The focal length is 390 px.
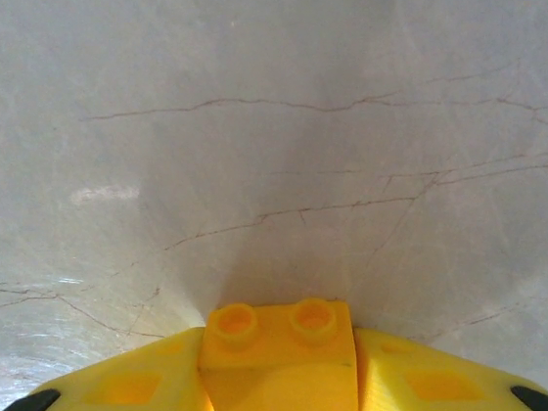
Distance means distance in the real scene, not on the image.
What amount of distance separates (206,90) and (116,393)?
57 mm

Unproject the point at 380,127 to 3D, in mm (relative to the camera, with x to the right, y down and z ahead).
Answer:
(18, -13, 63)

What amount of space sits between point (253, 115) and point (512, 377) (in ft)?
0.205

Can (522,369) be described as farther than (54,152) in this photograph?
Yes

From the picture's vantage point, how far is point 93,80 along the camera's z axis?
6.1 centimetres

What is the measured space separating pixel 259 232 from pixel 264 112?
0.080 feet

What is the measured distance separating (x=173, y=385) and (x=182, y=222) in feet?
0.095

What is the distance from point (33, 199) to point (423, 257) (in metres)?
0.078

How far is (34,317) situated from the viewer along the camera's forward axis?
0.092 meters

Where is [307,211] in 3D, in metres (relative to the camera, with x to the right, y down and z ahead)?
(0.006, 0.001, 0.073)

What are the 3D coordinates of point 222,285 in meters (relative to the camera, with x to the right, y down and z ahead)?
(-0.011, 0.017, 0.084)

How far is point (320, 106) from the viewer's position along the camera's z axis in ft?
0.203

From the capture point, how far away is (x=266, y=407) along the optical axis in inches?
3.22

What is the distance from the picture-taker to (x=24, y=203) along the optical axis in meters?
0.074

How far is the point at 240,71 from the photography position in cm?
5.9

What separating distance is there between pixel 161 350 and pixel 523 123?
0.078m

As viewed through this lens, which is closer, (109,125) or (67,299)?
(109,125)

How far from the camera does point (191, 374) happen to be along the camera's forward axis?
2.82 inches

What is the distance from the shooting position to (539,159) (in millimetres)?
65

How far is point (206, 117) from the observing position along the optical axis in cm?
6.4
